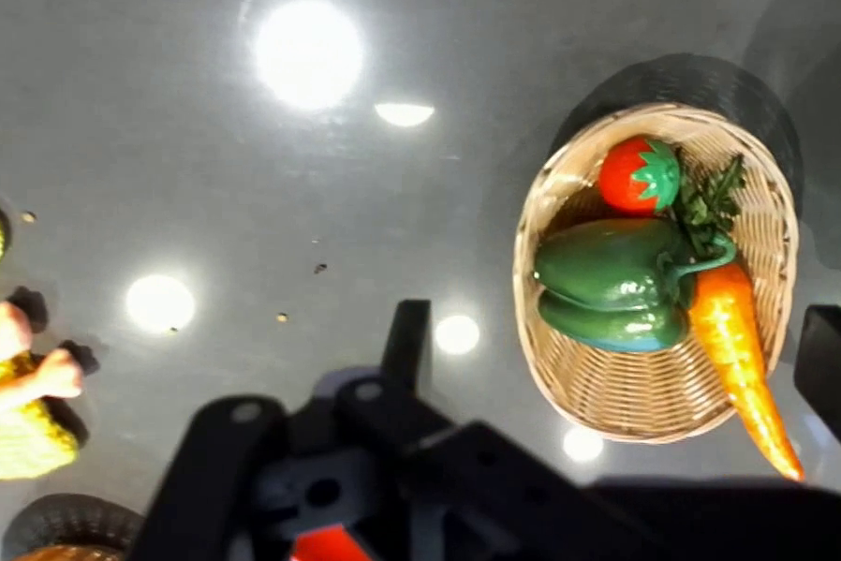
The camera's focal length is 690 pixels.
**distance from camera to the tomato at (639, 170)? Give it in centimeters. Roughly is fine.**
37 centimeters or so.

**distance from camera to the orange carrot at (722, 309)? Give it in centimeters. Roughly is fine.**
40 centimeters or so.

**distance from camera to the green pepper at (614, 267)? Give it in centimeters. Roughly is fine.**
36 centimeters or so.

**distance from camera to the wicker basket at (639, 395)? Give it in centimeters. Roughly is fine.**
47 centimeters or so.

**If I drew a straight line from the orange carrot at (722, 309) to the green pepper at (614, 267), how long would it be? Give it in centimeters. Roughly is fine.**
It's about 8 centimeters.

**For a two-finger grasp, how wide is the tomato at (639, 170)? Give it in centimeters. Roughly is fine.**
Maybe 4 centimeters.

